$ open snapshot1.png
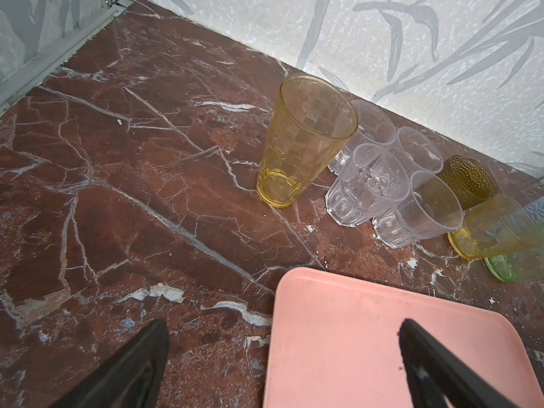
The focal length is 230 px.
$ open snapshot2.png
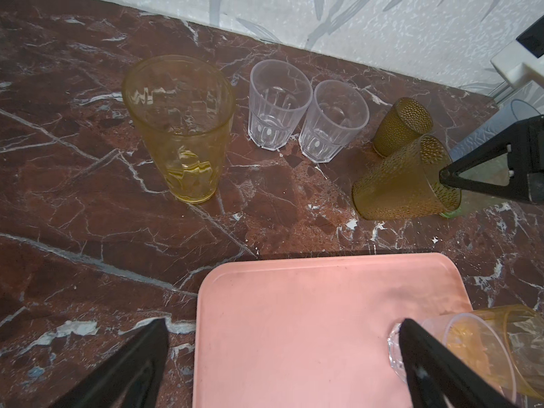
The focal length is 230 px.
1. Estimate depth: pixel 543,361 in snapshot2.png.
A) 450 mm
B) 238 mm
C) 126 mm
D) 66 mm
B
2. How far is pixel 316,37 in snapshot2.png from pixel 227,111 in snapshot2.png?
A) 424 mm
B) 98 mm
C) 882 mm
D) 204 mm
A
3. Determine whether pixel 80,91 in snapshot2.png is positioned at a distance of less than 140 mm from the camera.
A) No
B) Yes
A
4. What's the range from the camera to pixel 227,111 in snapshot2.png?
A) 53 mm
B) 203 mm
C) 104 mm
B
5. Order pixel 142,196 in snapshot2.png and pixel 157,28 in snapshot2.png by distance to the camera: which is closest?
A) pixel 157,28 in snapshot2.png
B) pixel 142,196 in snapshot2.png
B
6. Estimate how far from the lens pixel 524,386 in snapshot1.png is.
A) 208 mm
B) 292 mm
B
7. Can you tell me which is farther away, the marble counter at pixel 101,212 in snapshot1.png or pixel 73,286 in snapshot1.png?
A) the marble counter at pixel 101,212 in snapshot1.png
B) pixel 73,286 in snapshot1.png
A
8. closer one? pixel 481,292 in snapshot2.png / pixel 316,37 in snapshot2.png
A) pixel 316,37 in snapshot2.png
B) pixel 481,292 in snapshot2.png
B
